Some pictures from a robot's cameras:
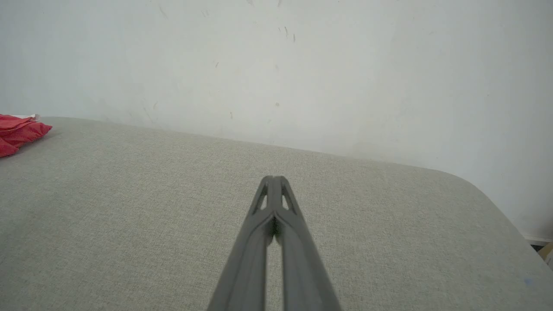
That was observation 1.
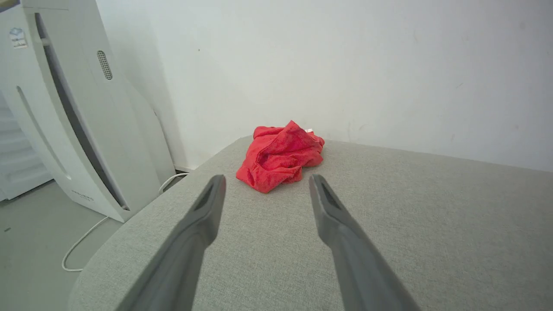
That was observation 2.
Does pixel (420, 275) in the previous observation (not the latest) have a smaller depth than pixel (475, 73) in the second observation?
Yep
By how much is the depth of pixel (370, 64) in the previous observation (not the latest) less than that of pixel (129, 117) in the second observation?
31.0 cm
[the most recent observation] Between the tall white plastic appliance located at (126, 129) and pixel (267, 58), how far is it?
57.5 cm
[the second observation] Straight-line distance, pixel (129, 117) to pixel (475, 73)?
105.6 cm
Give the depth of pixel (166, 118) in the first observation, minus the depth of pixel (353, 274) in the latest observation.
57.1 cm
